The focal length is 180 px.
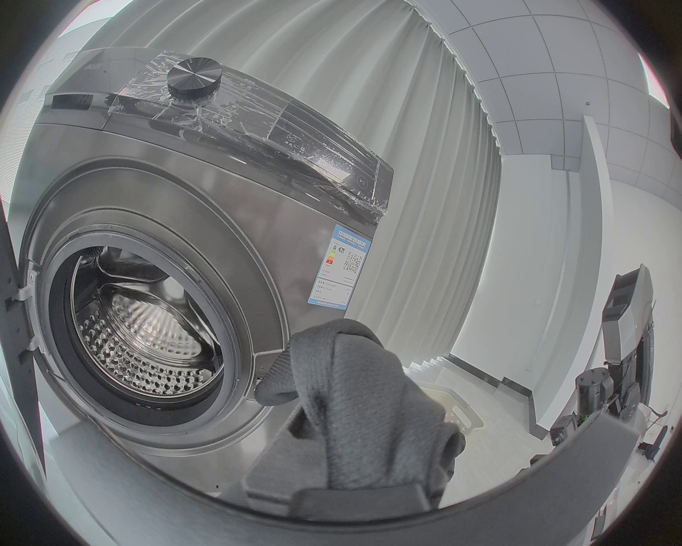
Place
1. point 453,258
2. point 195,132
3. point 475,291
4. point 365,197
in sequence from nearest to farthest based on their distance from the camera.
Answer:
point 195,132 → point 365,197 → point 453,258 → point 475,291

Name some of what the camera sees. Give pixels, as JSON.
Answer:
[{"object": "cloth", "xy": [362, 413]}]

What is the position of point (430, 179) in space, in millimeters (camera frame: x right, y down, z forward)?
(530, -545, 951)

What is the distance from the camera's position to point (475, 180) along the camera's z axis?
1303 millimetres

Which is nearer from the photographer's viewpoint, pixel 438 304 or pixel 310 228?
pixel 310 228

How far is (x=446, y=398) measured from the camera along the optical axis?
0.583 m

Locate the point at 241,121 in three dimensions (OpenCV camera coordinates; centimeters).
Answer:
(-10.1, -15.4, 14.1)

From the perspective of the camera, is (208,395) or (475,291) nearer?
(208,395)

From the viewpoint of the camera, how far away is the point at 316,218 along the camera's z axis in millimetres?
218

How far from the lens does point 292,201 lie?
0.648 feet

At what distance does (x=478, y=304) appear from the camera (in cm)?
188.2

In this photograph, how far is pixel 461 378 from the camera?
153.0 centimetres

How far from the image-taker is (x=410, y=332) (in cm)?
123.0

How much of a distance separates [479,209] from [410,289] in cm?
123.6

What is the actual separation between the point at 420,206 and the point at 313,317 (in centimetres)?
95.6

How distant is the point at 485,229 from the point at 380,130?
172.2 centimetres

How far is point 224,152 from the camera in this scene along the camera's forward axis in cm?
14.5

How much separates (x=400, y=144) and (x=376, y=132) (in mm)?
207
